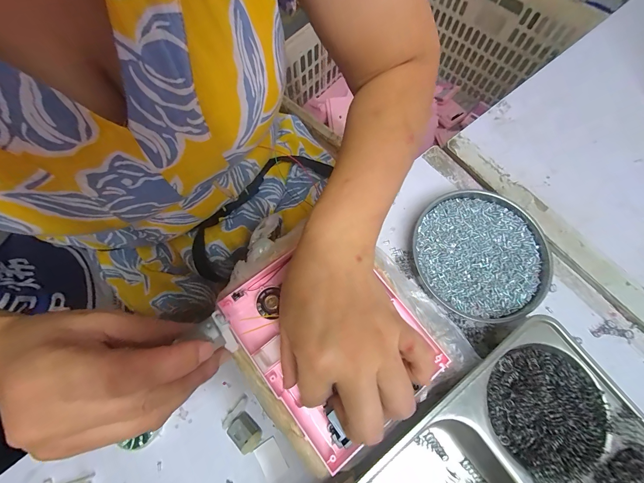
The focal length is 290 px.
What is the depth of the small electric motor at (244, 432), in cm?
25.3
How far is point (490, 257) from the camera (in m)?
0.293
